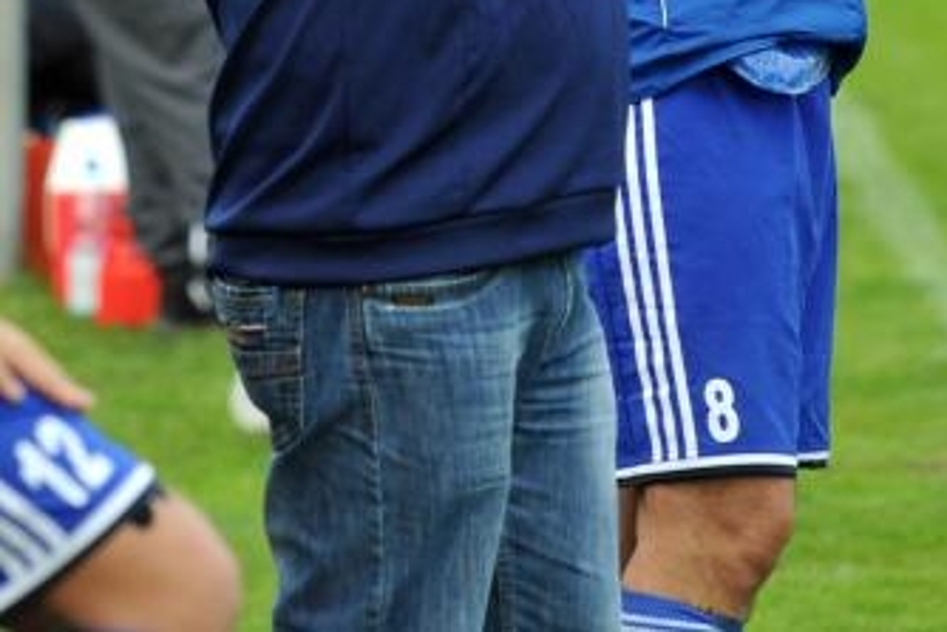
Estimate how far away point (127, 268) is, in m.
18.06
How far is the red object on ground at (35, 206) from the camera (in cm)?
1940.6
